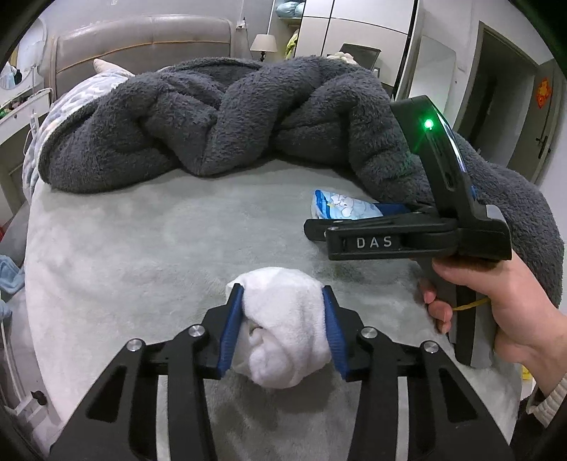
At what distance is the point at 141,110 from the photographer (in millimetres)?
172

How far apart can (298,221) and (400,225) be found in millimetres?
112

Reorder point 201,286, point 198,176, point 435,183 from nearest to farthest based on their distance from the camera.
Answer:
point 435,183 → point 201,286 → point 198,176

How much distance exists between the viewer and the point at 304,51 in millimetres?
1669

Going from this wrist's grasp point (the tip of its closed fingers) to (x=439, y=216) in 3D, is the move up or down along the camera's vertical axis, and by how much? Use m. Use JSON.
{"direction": "up", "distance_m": 0.046}

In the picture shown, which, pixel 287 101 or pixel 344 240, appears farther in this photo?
pixel 287 101

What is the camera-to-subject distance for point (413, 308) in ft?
0.50

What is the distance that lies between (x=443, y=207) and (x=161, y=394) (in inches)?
7.96

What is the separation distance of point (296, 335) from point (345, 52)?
7.234 feet

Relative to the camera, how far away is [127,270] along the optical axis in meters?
0.14

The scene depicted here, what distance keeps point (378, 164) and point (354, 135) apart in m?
0.05

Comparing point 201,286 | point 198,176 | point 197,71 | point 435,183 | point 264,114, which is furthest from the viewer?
point 197,71

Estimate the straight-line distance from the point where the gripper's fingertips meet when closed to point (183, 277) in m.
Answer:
0.07

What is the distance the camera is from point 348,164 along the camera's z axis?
295mm

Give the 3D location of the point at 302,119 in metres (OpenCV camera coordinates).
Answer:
(0.027, -0.144, 0.244)

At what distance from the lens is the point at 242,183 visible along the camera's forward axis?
0.25 metres

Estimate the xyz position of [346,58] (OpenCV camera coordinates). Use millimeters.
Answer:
(508, -1386, 1243)

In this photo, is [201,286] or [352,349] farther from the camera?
[201,286]

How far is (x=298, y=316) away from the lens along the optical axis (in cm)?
9.5

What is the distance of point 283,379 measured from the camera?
0.279 feet

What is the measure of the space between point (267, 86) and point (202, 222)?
0.566 feet

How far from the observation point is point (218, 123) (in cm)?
23.6

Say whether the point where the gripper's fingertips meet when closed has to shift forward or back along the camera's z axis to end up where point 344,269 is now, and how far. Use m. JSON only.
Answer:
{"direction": "forward", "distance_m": 0.046}

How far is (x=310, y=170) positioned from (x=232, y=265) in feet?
0.64

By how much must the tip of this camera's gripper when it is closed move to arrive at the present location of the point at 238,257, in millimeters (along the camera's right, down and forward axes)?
(-34, -16, 39)

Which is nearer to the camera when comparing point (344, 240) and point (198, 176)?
point (344, 240)

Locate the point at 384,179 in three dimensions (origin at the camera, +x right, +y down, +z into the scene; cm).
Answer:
(13.0, -7.0, 24.9)
